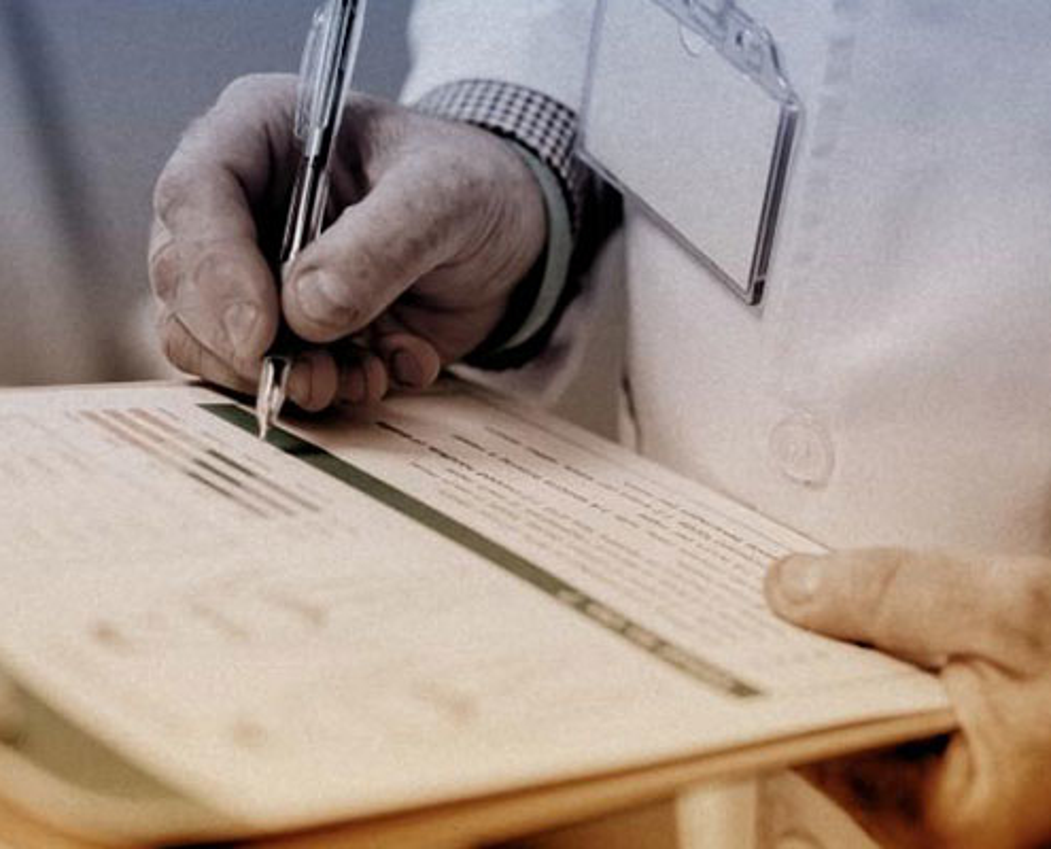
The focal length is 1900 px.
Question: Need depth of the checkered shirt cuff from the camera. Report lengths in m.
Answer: 0.562 metres

